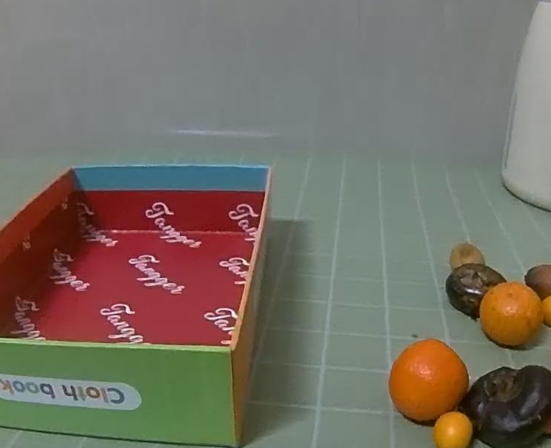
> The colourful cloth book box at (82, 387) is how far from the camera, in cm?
22.8
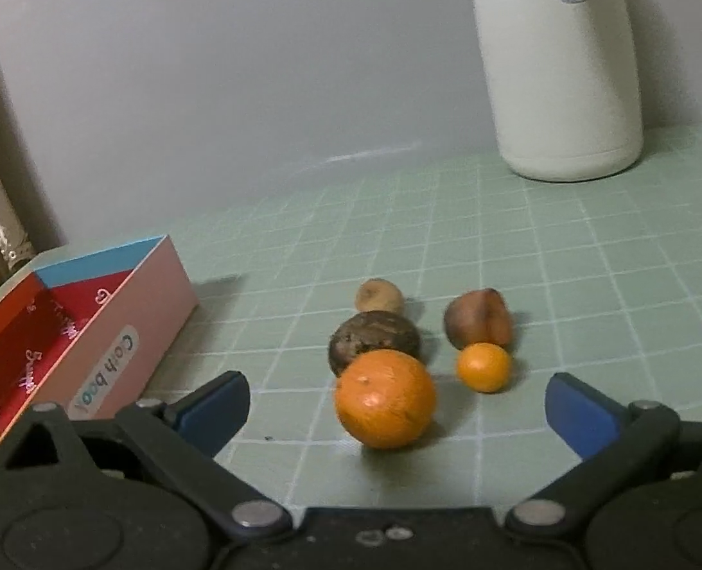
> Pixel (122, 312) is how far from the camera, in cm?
26.1
